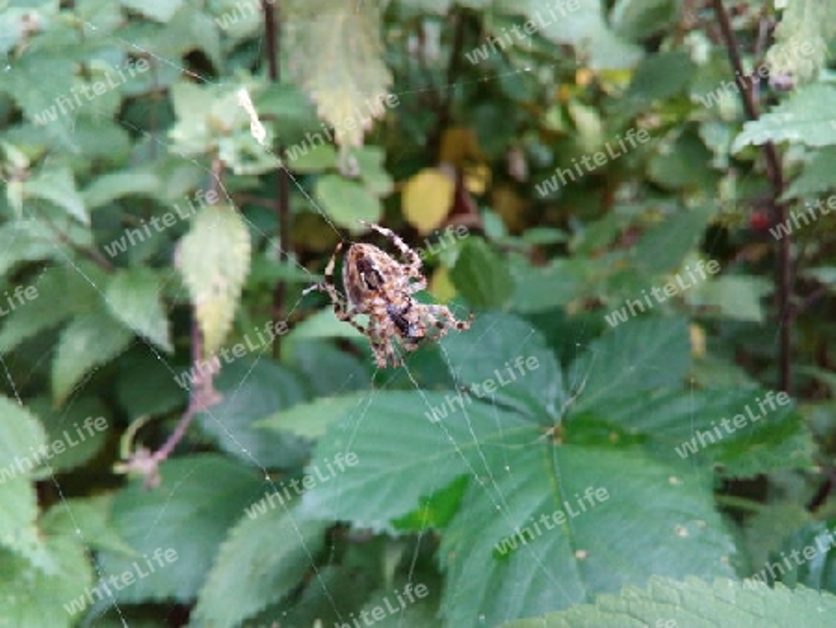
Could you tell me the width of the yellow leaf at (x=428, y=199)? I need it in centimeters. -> approx. 2.8 cm
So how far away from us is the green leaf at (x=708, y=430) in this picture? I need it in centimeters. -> approx. 34.4 cm
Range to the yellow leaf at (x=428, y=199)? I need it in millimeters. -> approx. 523 mm
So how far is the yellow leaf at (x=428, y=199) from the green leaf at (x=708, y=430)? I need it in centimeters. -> approx. 21.4 cm
